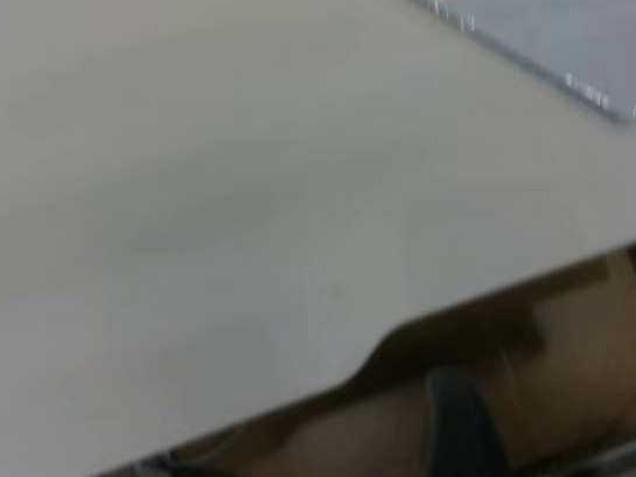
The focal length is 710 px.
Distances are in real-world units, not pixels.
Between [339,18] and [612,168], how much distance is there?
230mm

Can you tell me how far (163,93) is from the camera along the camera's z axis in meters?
0.528

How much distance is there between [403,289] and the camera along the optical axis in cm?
49.1

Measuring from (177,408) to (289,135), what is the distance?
0.680ft

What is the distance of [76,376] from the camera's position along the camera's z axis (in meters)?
0.469

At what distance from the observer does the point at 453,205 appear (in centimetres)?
50.9

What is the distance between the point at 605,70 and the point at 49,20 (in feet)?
1.365

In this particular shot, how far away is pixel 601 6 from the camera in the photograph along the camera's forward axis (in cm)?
55.6

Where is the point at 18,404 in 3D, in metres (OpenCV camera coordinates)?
(-0.193, 0.107, 0.463)

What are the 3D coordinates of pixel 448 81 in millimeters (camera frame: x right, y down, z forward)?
(97, -117, 536)

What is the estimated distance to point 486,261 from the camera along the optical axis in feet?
1.635

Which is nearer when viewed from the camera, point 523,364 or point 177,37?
point 177,37

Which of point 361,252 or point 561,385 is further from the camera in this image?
point 561,385

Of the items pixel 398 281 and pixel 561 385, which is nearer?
pixel 398 281

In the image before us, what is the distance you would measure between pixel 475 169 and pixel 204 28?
0.228 meters

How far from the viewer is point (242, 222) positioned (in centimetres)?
50.2

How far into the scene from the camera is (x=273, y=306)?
48.6 centimetres
